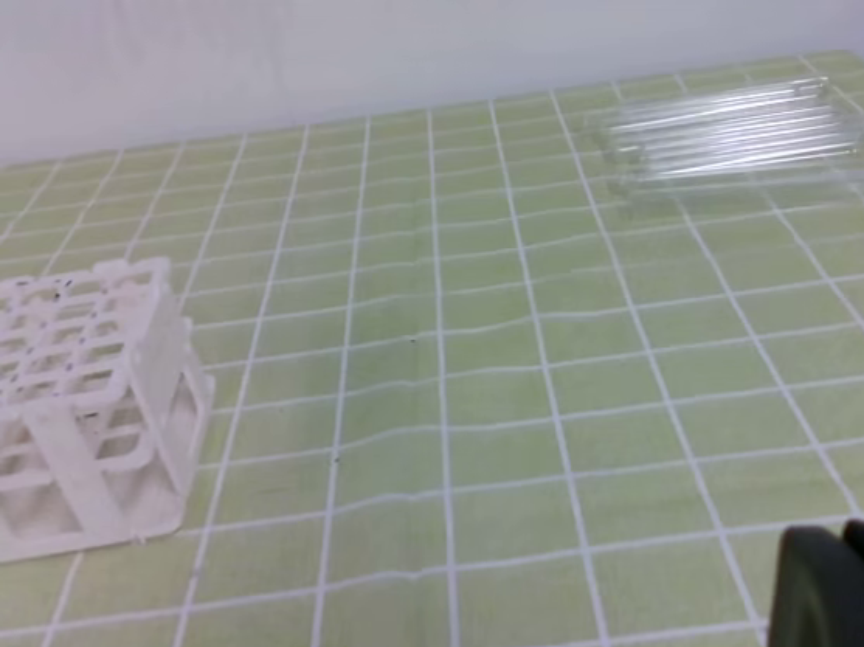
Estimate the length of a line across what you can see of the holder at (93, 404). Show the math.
Physical span ≈ 11.6 cm
Opposite edges: (107, 262), (107, 543)
Span in pixels = 543 - 262 = 281 px
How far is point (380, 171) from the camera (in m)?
0.639
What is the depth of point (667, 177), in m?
0.576
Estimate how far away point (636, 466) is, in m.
0.360
